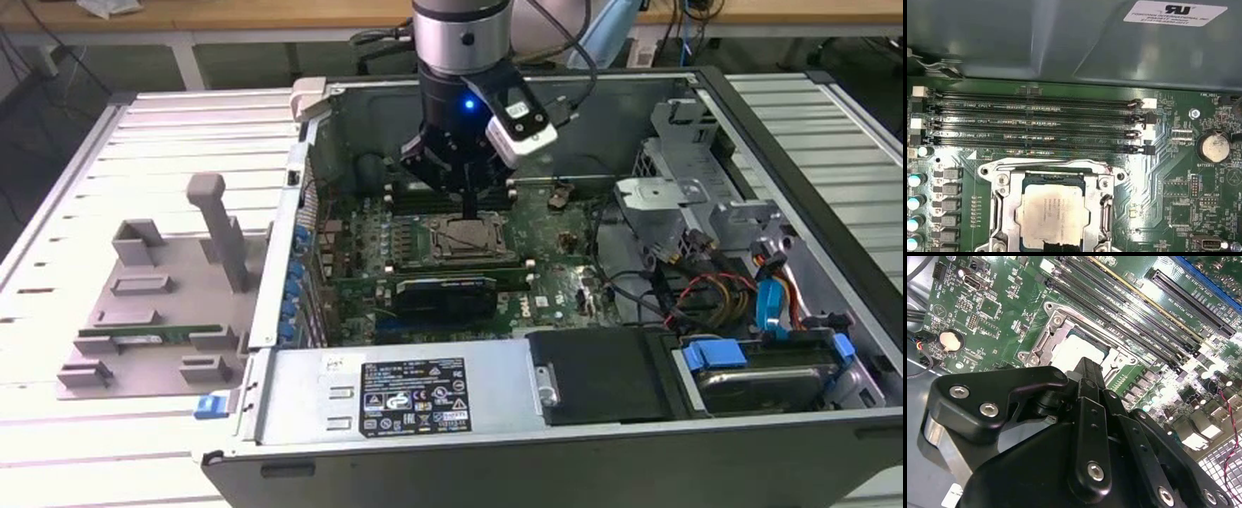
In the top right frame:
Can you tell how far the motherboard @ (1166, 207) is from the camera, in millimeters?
Around 223 millimeters.
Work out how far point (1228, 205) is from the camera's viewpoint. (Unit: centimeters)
Close to 23.1 centimeters.
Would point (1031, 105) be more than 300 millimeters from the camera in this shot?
No.
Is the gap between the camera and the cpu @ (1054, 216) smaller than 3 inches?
No.
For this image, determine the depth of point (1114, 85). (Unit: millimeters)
Roughly 220 millimeters.
